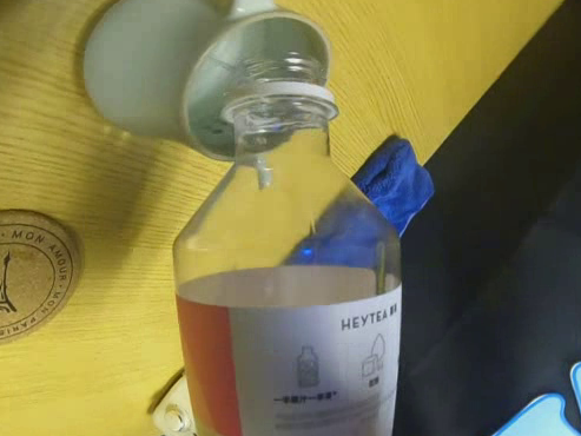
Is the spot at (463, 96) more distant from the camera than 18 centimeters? Yes.
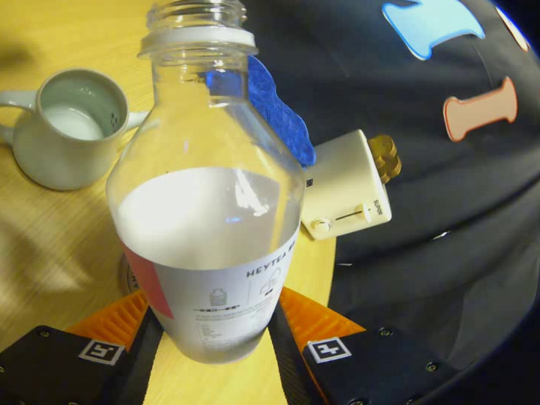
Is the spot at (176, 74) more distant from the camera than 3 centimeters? Yes.
